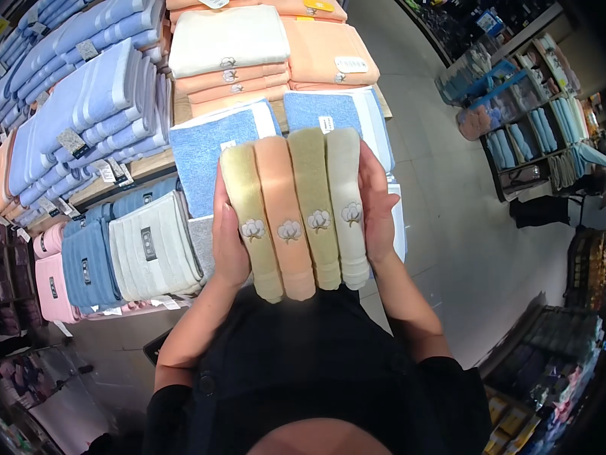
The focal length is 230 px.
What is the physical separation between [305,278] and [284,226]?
0.067 m

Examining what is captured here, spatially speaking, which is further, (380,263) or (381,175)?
(380,263)

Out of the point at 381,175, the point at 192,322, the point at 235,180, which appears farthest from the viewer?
the point at 192,322

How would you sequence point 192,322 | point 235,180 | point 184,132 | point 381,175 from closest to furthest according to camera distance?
point 235,180, point 381,175, point 192,322, point 184,132

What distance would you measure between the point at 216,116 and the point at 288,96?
0.429 feet

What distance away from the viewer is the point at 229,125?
0.346 m

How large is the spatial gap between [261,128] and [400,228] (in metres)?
0.312

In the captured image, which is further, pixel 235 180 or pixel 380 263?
pixel 380 263

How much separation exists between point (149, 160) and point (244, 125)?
19.5 centimetres

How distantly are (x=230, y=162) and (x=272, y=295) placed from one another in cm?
16.1

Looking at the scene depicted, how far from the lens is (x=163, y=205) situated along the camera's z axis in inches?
14.49

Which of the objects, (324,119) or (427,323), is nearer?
(427,323)

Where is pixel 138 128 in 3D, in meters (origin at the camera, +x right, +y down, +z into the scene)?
(-0.237, -0.145, 0.253)

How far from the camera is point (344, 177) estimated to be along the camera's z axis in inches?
8.98

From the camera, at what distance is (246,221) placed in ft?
0.758

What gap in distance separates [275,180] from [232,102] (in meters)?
0.238

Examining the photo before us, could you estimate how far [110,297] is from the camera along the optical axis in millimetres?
325

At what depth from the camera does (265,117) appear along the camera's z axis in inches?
14.15

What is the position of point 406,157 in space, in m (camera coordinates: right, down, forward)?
(0.811, -0.536, 1.630)

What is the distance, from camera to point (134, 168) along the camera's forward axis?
347 mm

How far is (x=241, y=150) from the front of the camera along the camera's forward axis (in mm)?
210

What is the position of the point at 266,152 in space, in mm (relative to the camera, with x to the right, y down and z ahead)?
(-35, -74, 220)

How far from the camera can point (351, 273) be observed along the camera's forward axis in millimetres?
262
